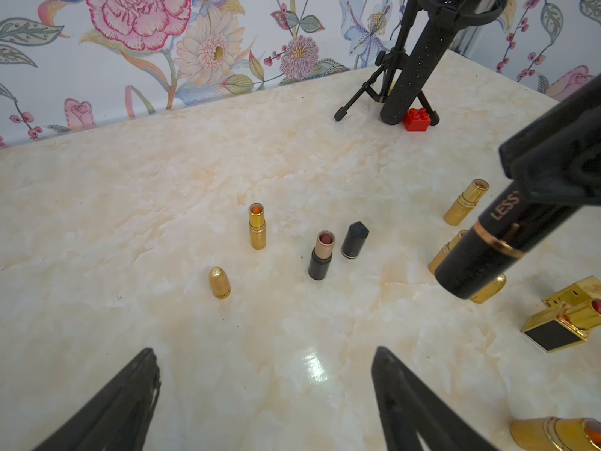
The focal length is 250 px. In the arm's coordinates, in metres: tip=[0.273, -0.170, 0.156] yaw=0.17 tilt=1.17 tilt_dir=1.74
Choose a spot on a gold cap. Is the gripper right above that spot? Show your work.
Gold cap: at (218, 277)
Where the gripper would land: (268, 409)
Offset right in the picture: about -0.047 m
Offset up in the picture: about 0.093 m
Picture right, in the arm's axes = (cos(yaw), sin(yaw)) = (cos(0.17), sin(0.17)) = (0.986, 0.169)
Picture up, in the arm's axes = (-sin(yaw), cos(yaw)) = (-0.169, 0.986)
Move = offset right * picture right + offset up * picture up = -0.047 * (0.986, 0.169) + 0.093 * (-0.169, 0.986) = (-0.062, 0.084) m
Target = tip + move = (0.273, -0.170) + (-0.062, 0.084) = (0.211, -0.086) m
Distance to move = sqrt((-0.062)^2 + 0.084^2) = 0.104 m
Lined up (within 0.02 m)? 0.104 >= 0.02, so no
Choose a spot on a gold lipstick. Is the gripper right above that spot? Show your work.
Gold lipstick: at (258, 227)
Where the gripper would land: (268, 409)
Offset right in the picture: about -0.009 m
Offset up in the picture: about 0.146 m
Picture right, in the arm's axes = (cos(yaw), sin(yaw)) = (cos(0.17), sin(0.17)) = (0.986, 0.169)
Picture up, in the arm's axes = (-sin(yaw), cos(yaw)) = (-0.169, 0.986)
Move = offset right * picture right + offset up * picture up = -0.009 * (0.986, 0.169) + 0.146 * (-0.169, 0.986) = (-0.034, 0.142) m
Target = tip + move = (0.273, -0.170) + (-0.034, 0.142) = (0.239, -0.028) m
Distance to move = sqrt((-0.034)^2 + 0.142^2) = 0.146 m
Lined up (within 0.02 m)? 0.146 >= 0.02, so no
